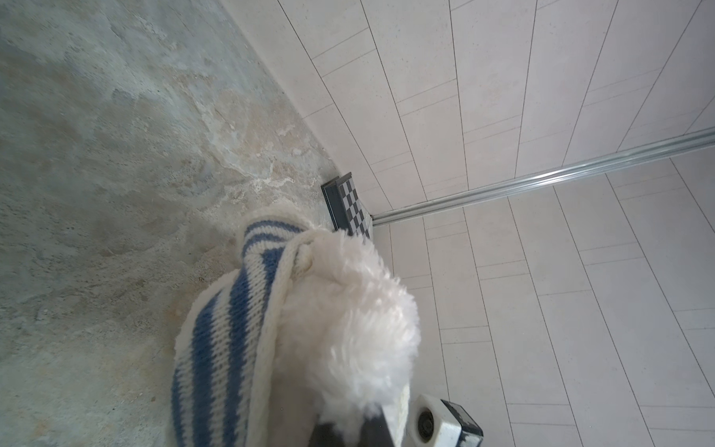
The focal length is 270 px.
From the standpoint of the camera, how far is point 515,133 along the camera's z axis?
0.696m

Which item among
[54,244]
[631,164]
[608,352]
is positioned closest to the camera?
[54,244]

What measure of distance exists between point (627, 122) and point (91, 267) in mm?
1011

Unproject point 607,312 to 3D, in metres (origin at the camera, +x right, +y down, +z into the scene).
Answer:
(0.601, 0.201, 0.645)

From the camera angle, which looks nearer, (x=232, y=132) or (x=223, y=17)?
(x=232, y=132)

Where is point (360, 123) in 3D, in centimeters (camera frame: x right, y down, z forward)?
(0.5, -22.5, 65.6)

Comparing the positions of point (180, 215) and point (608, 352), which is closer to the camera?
point (180, 215)

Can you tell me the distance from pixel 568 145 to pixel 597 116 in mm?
86

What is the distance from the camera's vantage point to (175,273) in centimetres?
25.9

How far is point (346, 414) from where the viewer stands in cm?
7.0

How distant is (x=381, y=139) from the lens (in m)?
0.701

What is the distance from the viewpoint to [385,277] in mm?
105

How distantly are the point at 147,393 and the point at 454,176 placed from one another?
0.818 meters

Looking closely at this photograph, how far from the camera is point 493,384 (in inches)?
26.26

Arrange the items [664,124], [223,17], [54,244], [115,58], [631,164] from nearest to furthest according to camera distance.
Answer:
[54,244] < [115,58] < [223,17] < [664,124] < [631,164]

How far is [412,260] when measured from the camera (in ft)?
2.917

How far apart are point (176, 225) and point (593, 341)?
0.873 metres

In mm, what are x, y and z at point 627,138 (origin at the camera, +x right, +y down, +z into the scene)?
(689, -202, 713)

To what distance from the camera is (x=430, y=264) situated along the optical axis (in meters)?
0.858

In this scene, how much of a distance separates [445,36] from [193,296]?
56.4 cm

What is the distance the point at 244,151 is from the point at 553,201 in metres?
0.845

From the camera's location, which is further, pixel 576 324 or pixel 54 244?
pixel 576 324

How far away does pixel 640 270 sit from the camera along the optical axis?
65.5cm
